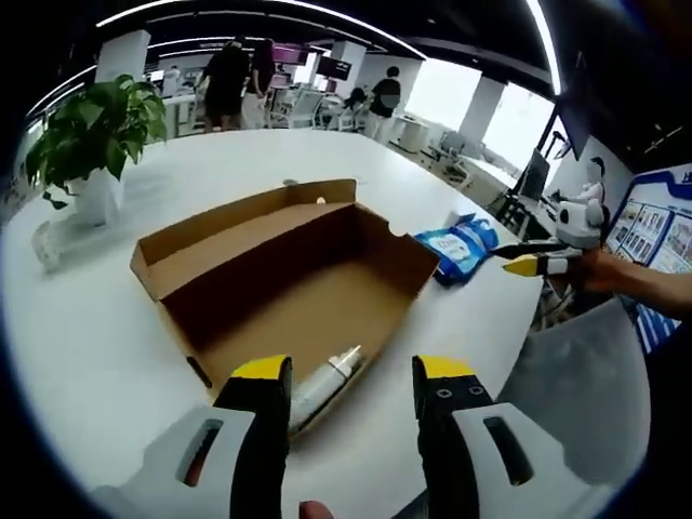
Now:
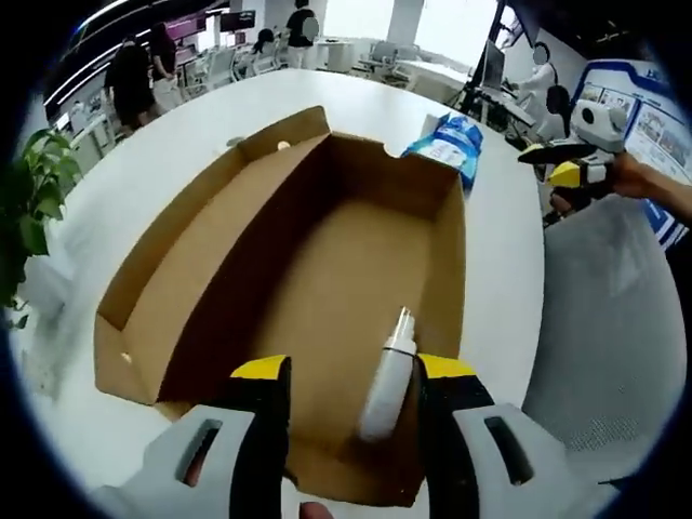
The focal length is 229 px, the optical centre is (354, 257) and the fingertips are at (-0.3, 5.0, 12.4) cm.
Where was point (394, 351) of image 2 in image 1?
[336, 370]
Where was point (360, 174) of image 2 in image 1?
[368, 243]
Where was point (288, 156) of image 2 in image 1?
[316, 210]
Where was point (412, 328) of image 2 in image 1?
[356, 360]
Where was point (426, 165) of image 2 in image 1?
[416, 248]
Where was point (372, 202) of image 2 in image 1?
[370, 269]
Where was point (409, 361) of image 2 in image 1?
[341, 381]
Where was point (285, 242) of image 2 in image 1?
[290, 270]
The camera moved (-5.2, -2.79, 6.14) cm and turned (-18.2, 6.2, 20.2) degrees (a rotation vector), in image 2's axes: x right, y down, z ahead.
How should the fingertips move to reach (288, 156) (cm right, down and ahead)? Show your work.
In image 1: (316, 210)
Lens distortion: too large to triangulate
Depth by eye ≈ 22.1 cm
Right of the camera ≈ -7.1 cm
Down from the camera ≈ -10.8 cm
From the fingertips = (right, down, depth) - fingertips = (-7.1, -10.8, 22.1) - (-0.3, 5.0, 12.4) = (-6.8, -15.8, 9.7) cm
Is that point where the fingertips would close? no
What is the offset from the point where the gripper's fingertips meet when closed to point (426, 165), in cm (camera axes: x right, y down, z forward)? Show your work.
In image 1: (416, 248)
Lens distortion: too large to triangulate
Depth by eye ≈ 22.8 cm
Right of the camera ≈ 7.9 cm
Down from the camera ≈ -10.0 cm
From the fingertips = (right, down, depth) - fingertips = (7.9, -10.0, 22.8) - (-0.3, 5.0, 12.4) = (8.2, -15.0, 10.4) cm
Is that point where the fingertips would close? no
